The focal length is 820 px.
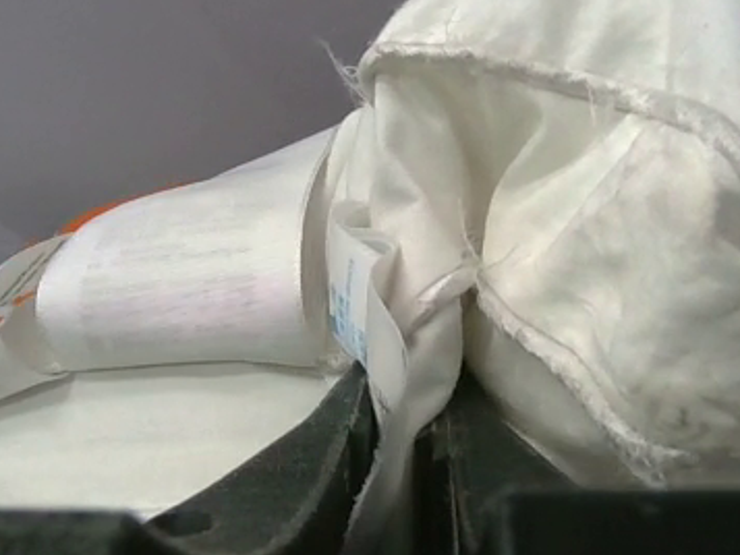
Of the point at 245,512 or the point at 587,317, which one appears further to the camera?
the point at 587,317

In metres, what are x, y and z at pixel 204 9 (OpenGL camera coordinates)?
(-0.117, 0.192, -0.598)

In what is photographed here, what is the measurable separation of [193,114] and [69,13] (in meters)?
0.12

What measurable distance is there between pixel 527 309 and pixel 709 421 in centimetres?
3.1

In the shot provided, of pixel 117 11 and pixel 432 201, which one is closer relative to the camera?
pixel 432 201

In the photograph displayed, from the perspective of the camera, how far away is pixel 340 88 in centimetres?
62.5

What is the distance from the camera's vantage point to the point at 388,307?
5.10 inches

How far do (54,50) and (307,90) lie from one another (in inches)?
8.05

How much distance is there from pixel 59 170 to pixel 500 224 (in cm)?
73.2

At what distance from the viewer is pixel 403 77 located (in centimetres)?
13.3

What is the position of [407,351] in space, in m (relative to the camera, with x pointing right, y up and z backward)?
(0.006, -0.011, -0.122)

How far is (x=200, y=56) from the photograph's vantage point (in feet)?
2.08

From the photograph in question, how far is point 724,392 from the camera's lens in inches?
4.34

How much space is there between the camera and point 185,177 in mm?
753

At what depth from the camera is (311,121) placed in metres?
0.66

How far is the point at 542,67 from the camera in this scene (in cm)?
12.1

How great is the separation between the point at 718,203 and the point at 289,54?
0.54 metres

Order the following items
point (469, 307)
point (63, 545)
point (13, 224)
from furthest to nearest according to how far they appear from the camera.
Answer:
point (13, 224), point (469, 307), point (63, 545)

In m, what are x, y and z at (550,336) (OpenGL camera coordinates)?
(0.027, -0.009, -0.122)

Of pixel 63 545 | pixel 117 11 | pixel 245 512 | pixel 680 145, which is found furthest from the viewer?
pixel 117 11

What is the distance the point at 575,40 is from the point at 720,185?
3.2 cm

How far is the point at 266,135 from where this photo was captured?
686mm

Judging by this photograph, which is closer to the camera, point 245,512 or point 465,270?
point 245,512
